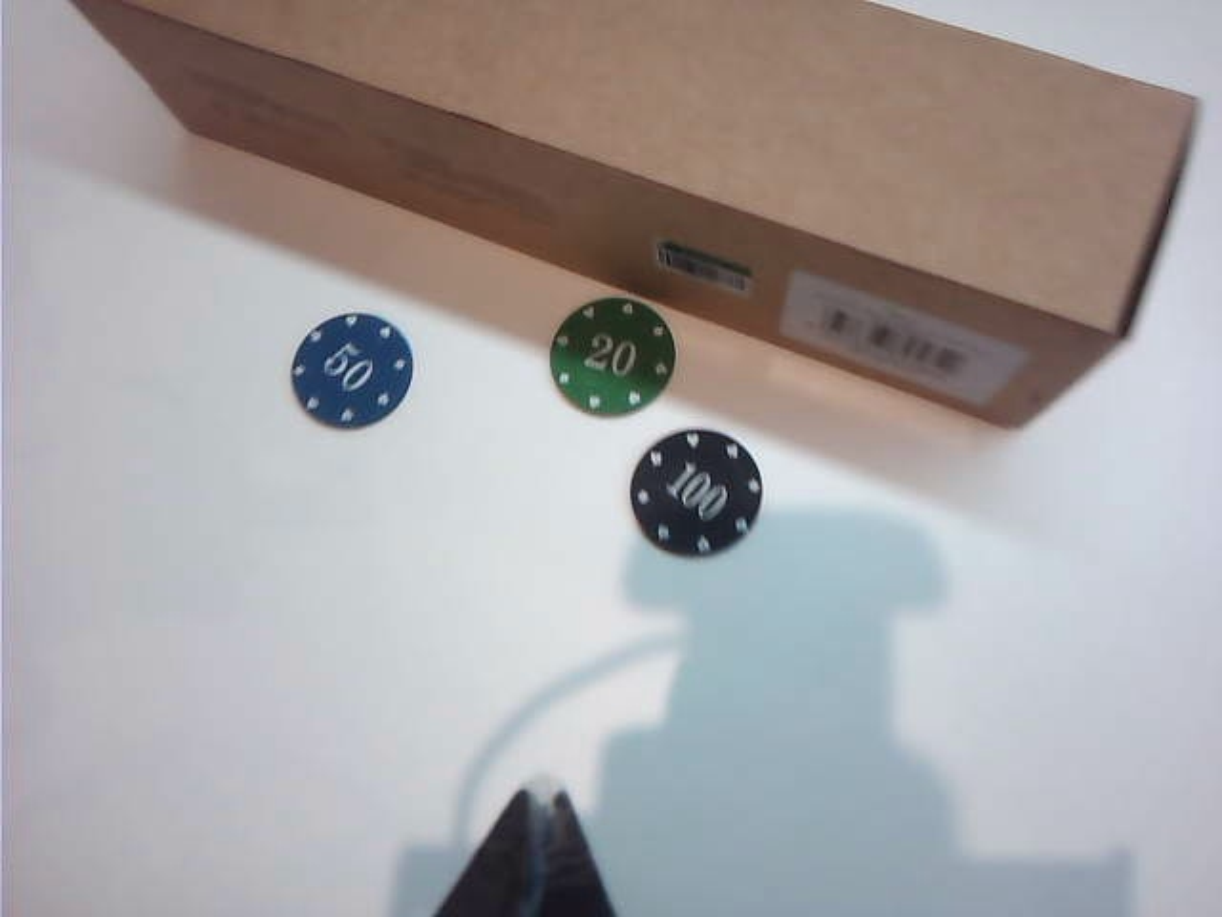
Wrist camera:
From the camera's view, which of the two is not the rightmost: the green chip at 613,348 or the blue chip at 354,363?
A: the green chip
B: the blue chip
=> B
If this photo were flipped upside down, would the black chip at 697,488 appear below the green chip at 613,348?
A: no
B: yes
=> A
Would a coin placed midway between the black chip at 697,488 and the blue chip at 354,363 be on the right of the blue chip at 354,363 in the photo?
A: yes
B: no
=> A
